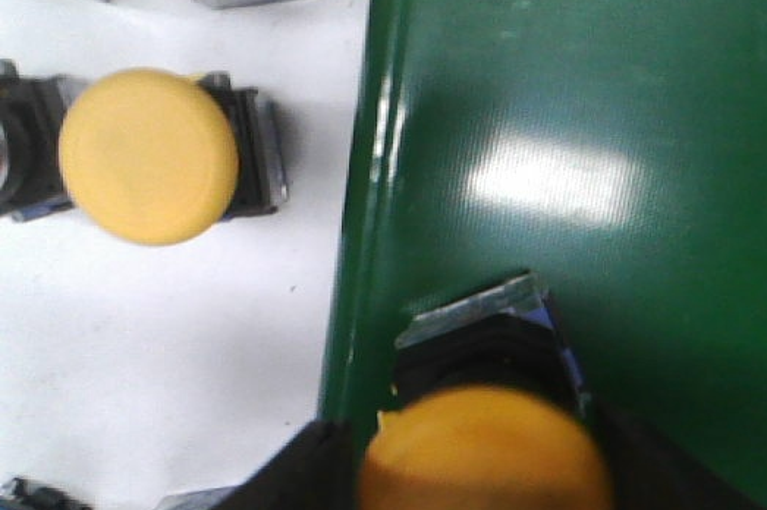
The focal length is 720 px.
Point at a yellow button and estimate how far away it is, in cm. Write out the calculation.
Location: (148, 148)
Endpoints: (91, 215), (210, 97)
Span in the image = sqrt((210 - 91)^2 + (215 - 97)^2) = 168 px
Physical span: about 3.7 cm
Distance = focal length * physical span / span in the image = 720 * 3.7 / 168 = 15.9 cm
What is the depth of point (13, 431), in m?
0.248
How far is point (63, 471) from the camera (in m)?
0.251
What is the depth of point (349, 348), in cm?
17.8
